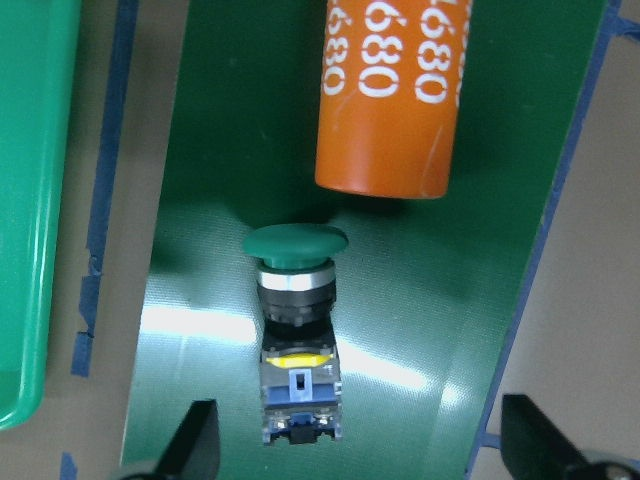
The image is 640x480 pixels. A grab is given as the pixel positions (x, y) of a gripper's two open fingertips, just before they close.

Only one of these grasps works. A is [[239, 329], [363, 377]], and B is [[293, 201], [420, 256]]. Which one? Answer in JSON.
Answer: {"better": "A", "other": "slips"}

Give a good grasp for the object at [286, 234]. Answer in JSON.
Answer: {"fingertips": [[234, 326], [363, 312]]}

